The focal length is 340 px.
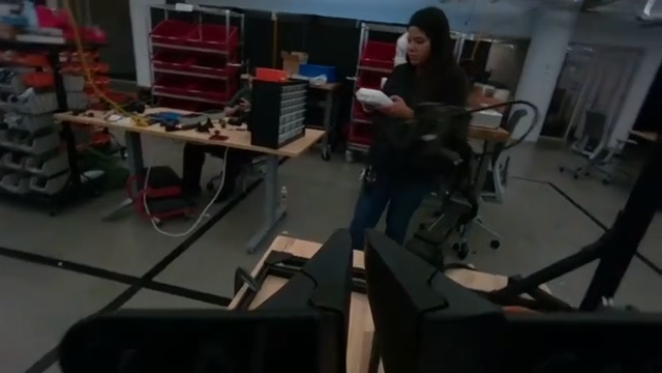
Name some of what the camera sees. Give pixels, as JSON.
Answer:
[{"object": "person", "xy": [415, 114]}]

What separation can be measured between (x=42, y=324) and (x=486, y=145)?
2910mm

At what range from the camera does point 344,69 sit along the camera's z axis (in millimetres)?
4861

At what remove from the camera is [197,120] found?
2544 mm

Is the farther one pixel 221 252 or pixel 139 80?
pixel 139 80

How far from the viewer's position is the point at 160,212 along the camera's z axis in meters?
2.694

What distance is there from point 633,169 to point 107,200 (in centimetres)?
689.8

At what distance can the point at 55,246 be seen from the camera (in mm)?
2280

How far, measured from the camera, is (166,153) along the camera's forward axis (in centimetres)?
338.2

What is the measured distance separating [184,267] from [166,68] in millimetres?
3817

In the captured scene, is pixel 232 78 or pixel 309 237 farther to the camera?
pixel 232 78

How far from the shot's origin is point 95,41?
10.740 ft

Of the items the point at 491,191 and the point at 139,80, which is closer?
the point at 491,191

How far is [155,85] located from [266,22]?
1909 mm

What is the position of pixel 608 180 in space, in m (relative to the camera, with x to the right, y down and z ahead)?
(4.119, -0.137, 4.952)

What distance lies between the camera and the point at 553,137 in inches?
219.66

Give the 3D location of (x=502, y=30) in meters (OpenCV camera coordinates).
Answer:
(2.459, -2.318, 4.832)

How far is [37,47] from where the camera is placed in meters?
2.449
